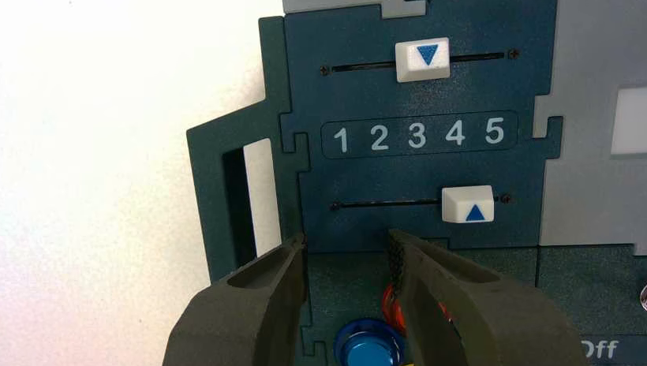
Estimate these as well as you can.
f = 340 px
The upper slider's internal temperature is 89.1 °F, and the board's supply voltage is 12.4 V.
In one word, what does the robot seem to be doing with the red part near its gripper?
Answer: Grasping
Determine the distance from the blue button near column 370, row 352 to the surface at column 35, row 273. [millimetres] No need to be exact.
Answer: Roughly 286 millimetres in a straight line.
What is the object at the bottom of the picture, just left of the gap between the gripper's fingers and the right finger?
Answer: A round blue button
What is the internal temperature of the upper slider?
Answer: The upper slider's internal temperature is 89.1 °F.
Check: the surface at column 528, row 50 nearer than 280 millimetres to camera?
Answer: Yes.
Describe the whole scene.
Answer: A dark panel board with interlocking pieces lies on a pale surface, seen from above. It has two white sliders with blue triangles on either side of a printed row of numbers, and grey panels on the right. Two dark gripper fingers reach in from the bottom, near a blue button and something red.
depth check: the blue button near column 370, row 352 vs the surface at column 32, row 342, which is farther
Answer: The surface at column 32, row 342 is farther.
